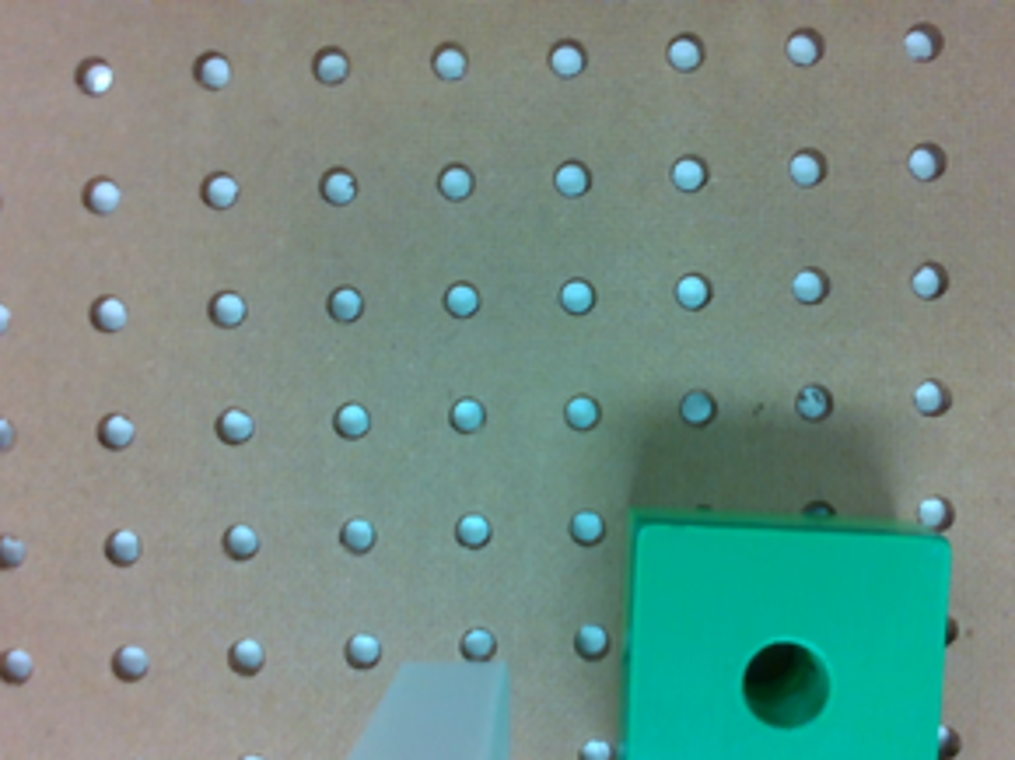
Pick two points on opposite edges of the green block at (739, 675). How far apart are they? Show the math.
Real size ~ 5.9 cm
Edges: (627, 669), (938, 686)
Apparent size = sqrt((938 - 627)**2 + (686 - 669)**2) = 311 px
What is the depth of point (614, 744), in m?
0.24
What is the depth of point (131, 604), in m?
0.24
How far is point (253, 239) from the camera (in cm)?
23.2
